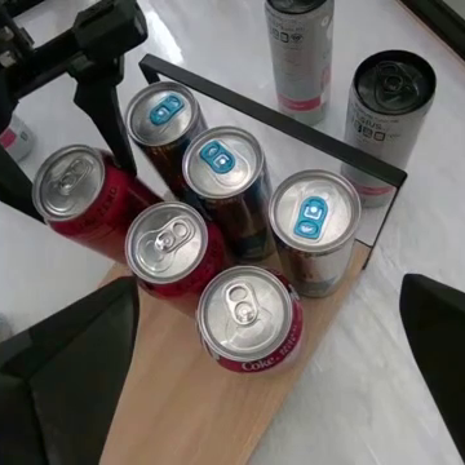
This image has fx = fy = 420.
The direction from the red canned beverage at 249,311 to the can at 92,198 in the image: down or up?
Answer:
up
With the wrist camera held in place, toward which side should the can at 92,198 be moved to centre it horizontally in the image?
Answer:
right
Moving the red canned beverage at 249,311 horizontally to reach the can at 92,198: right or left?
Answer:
left
